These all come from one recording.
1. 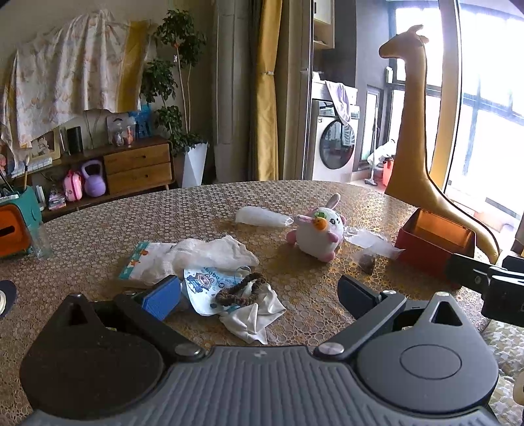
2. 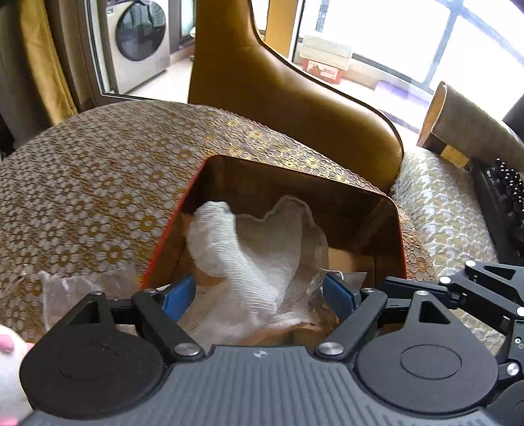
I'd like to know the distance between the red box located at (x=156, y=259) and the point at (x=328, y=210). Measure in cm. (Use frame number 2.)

15.8cm

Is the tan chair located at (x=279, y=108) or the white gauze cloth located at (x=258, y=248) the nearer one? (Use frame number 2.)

the white gauze cloth

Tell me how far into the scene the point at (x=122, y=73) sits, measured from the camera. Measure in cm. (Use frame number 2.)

122.4cm

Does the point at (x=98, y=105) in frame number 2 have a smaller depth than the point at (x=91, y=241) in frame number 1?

nope

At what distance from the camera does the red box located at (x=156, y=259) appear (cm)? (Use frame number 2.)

15.1cm

